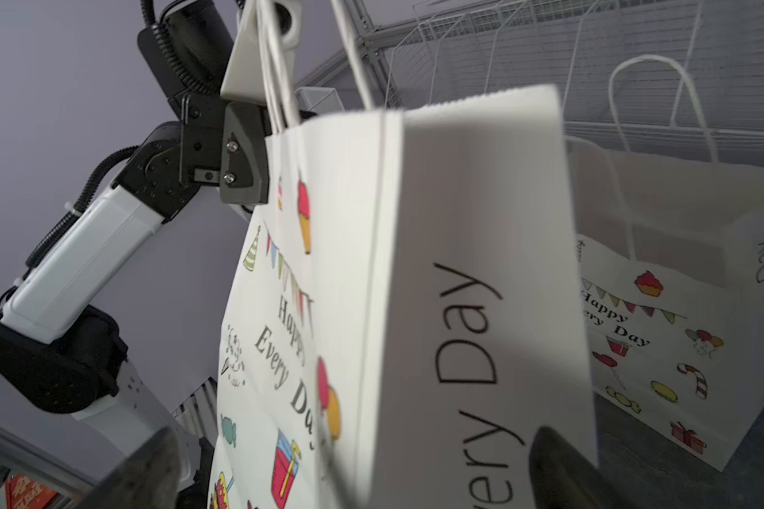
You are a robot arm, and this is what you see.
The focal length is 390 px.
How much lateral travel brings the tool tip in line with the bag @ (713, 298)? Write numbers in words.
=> twenty-six centimetres right
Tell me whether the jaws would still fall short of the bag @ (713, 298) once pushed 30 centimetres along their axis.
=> no
